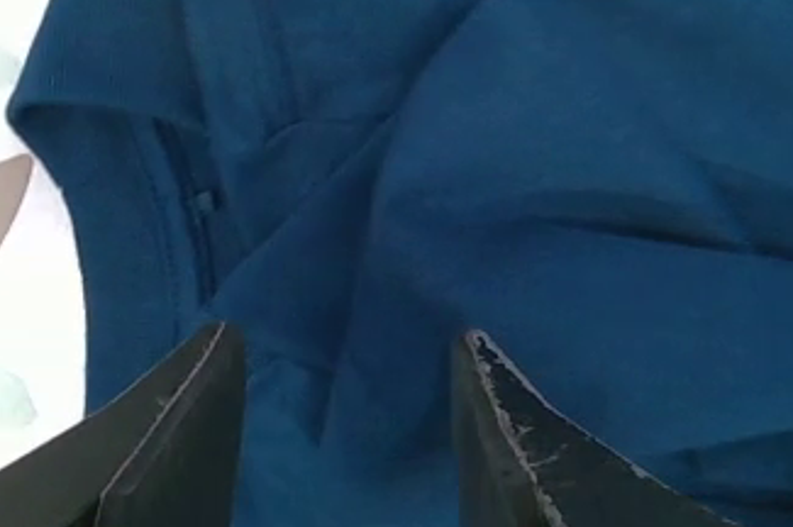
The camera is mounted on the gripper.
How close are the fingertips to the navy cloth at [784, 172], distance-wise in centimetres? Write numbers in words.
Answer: Ten centimetres
